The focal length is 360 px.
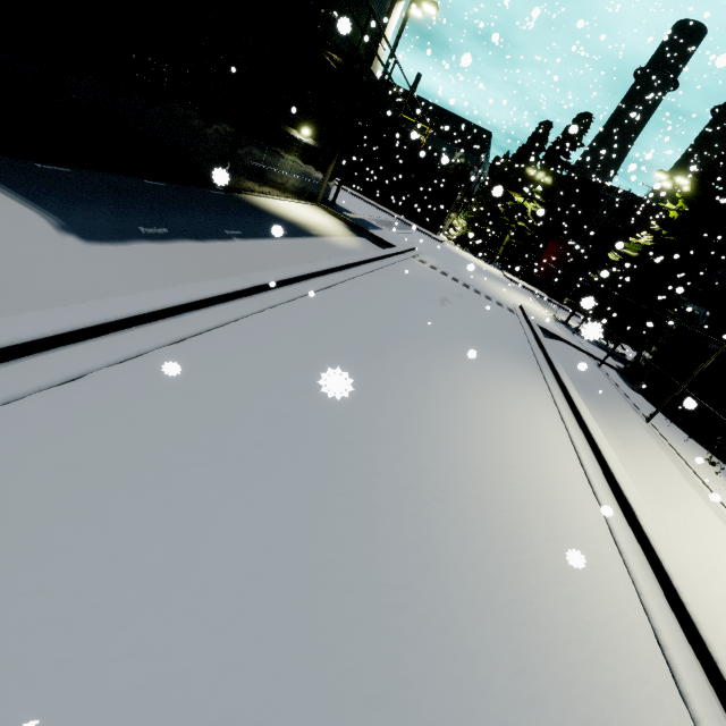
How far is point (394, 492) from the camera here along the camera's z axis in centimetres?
409

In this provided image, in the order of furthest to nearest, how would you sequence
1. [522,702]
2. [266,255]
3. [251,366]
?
[266,255]
[251,366]
[522,702]

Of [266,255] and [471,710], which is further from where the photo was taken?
[266,255]

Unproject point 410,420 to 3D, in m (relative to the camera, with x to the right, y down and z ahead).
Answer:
(0.72, 0.87, 5.53)

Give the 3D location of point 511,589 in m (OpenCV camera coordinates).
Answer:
(1.49, 2.28, 3.66)

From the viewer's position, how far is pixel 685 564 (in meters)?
5.94

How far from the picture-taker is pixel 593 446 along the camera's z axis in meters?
7.65

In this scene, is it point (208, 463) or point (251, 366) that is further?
point (251, 366)

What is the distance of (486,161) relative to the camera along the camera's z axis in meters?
47.2

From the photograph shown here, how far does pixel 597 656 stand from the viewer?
136 inches

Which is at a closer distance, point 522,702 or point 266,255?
point 522,702

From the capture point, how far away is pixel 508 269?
46.8 metres

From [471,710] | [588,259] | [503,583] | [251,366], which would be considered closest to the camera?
[471,710]

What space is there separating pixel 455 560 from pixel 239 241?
8690 millimetres

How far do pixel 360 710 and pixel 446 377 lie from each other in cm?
595

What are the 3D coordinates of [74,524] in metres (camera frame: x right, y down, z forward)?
(-1.96, 1.10, 2.46)

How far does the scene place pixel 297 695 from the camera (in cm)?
223

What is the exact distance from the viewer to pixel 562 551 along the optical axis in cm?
452

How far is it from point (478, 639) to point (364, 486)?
164 centimetres

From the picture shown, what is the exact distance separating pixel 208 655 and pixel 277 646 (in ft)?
1.42

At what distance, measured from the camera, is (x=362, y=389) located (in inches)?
223

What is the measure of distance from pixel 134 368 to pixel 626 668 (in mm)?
5783

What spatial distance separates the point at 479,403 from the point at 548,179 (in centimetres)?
3943
